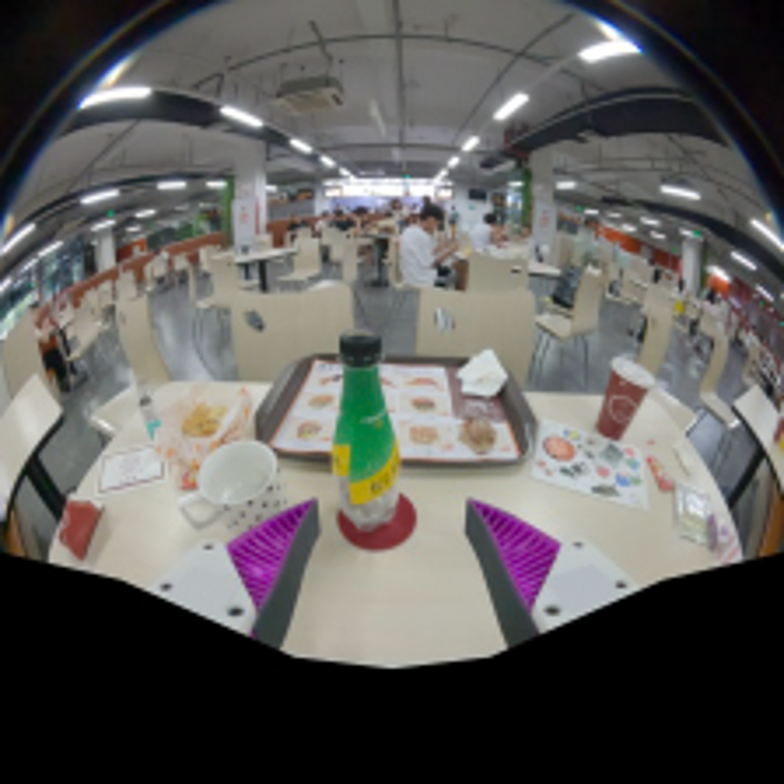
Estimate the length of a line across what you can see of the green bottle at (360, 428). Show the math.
Physical size ≈ 4.4 cm
Opposite edges: (337, 428), (393, 428)
Size in pixels = 393 - 337 = 56 px
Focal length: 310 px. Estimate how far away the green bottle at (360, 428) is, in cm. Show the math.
Depth = focal length * physical size / size in pixels = 310 * 4.4 / 56 = 24.4 cm
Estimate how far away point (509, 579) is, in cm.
7.8
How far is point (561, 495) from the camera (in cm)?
34.2
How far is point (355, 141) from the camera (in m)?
4.71
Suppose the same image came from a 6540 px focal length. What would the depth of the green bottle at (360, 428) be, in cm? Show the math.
Depth = focal length * physical size / size in pixels = 6540 * 4.4 / 56 = 513.9 cm
